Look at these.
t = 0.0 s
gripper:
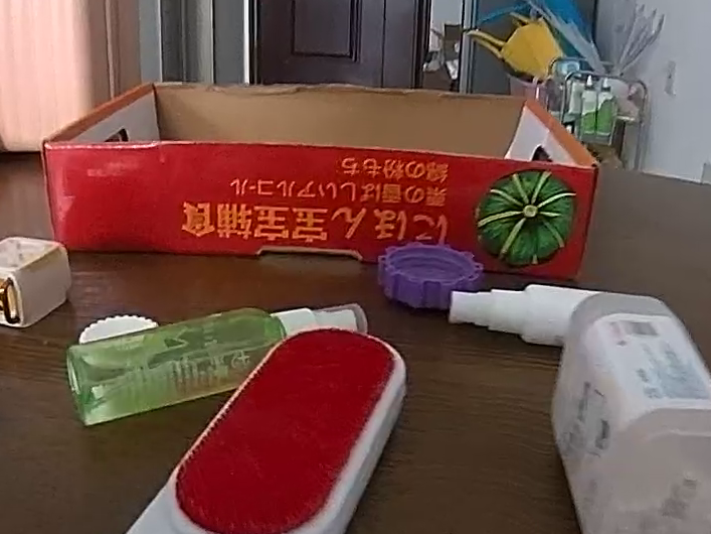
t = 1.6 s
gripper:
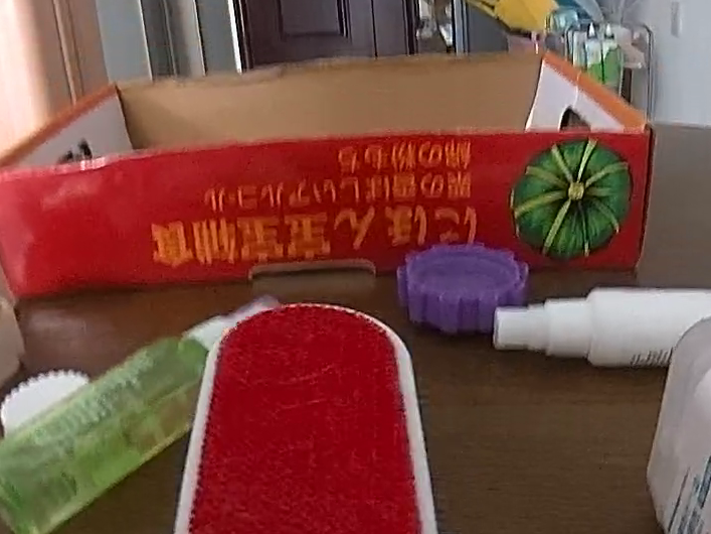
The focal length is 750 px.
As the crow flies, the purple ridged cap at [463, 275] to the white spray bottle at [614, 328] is 3 in.
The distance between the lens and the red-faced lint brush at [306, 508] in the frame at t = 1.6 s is 5 in.
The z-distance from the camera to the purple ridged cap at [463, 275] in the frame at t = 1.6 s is 12 in.
